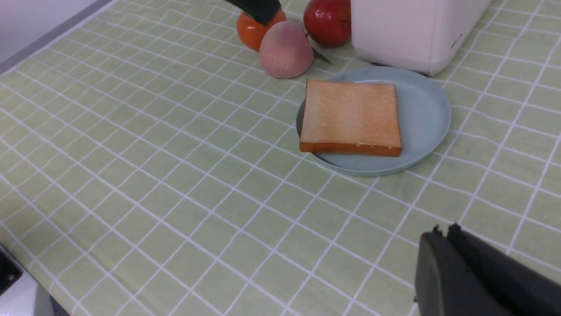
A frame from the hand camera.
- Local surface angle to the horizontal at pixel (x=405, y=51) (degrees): 87
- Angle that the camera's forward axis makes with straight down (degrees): 44
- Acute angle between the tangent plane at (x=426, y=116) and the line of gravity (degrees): 79
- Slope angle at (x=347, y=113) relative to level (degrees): 5
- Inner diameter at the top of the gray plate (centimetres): 17.5
